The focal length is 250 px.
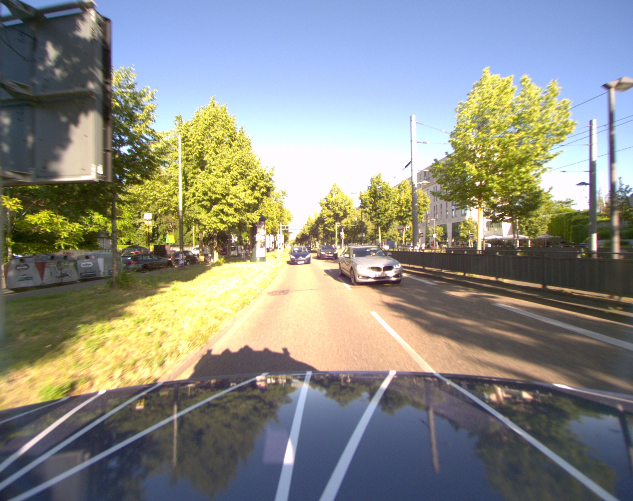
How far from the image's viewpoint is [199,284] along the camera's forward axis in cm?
991

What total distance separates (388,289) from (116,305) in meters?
8.33

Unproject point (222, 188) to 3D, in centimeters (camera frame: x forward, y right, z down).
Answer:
(1426, -549, -359)

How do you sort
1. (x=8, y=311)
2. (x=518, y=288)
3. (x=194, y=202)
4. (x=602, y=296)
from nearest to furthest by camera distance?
1. (x=602, y=296)
2. (x=8, y=311)
3. (x=518, y=288)
4. (x=194, y=202)

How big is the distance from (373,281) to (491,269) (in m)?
4.31

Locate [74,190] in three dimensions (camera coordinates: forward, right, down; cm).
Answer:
(354, -357, -88)

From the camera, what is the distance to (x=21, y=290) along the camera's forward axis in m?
9.67

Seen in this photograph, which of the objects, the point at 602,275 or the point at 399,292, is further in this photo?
the point at 399,292

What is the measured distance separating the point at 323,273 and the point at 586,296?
10.5m

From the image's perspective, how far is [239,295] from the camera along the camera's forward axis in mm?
7748

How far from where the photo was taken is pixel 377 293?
8.39m

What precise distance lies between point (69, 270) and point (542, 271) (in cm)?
1746

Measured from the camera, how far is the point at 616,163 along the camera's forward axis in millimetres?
5140

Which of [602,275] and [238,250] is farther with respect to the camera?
[238,250]

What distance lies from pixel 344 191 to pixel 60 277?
112 ft

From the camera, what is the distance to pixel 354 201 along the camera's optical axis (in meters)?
37.5

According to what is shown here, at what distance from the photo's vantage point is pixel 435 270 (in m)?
11.2

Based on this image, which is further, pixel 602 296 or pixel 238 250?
pixel 238 250

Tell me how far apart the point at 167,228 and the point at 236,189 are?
5003 centimetres

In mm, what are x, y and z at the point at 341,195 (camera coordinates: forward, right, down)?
(37611, 3823, -8308)

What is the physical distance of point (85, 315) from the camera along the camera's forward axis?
17.7ft

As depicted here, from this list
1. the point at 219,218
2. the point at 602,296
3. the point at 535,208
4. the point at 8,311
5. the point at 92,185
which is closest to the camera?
the point at 92,185

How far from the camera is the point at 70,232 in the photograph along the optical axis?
23712 millimetres
